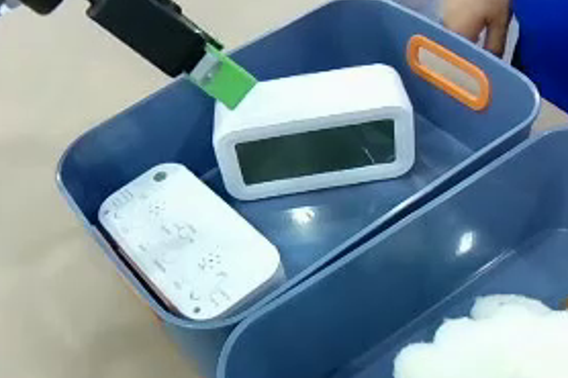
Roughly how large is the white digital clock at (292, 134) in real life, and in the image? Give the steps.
True size ≈ 13.1 cm
Endpoints: (216, 146), (412, 116)
Size in the image = sqrt((412 - 216)^2 + (146 - 116)^2) = 198 px
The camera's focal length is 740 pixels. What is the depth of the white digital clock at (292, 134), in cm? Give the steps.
Distance from the camera = focal length * true size / size in the image = 740 * 13.1 / 198 = 49.0 cm
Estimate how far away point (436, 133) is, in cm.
54.5
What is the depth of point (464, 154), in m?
0.524
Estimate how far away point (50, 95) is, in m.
0.681
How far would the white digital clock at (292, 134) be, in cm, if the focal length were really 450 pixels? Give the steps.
Distance from the camera = focal length * true size / size in the image = 450 * 13.1 / 198 = 29.8 cm
